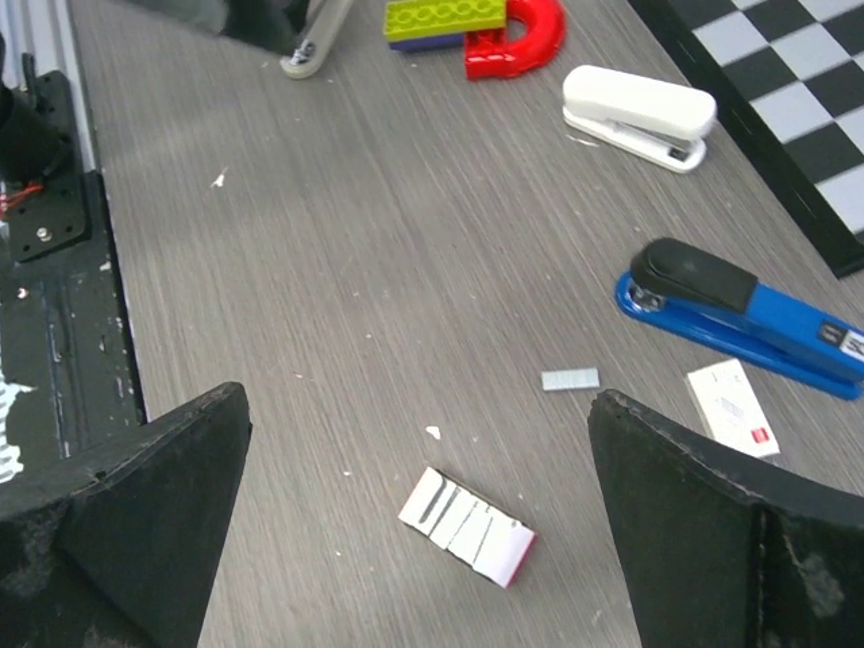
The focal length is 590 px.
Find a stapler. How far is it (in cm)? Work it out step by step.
Position in the image: (648, 115)
Endpoints: (563, 93), (704, 136)
Apparent size = sqrt((704 - 563)^2 + (136 - 93)^2) = 147 px
True size ≈ 10.1 cm
Depth = focal length * true size / apparent size = 590 * 10.1 / 147 = 40.5 cm
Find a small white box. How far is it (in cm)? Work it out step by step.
Position in the image: (732, 412)
Endpoints: (707, 426), (757, 402)
Apparent size = sqrt((757 - 707)^2 + (426 - 402)^2) = 55 px
True size ≈ 3.1 cm
Depth = focal length * true size / apparent size = 590 * 3.1 / 55 = 33.3 cm
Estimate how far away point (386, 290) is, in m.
0.42
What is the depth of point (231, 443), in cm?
13.7
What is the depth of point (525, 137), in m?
0.44
